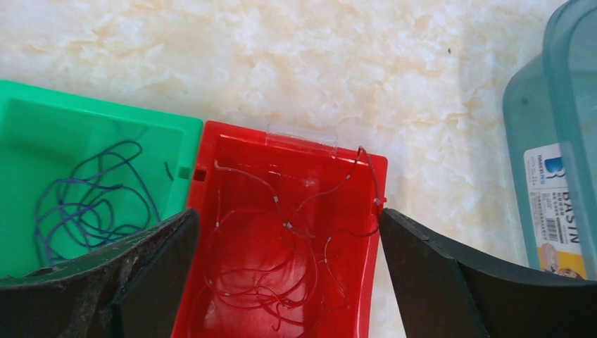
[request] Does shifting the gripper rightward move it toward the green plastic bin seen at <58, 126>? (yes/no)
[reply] no
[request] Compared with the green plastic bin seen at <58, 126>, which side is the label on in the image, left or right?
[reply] right
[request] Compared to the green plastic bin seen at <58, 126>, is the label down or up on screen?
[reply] down
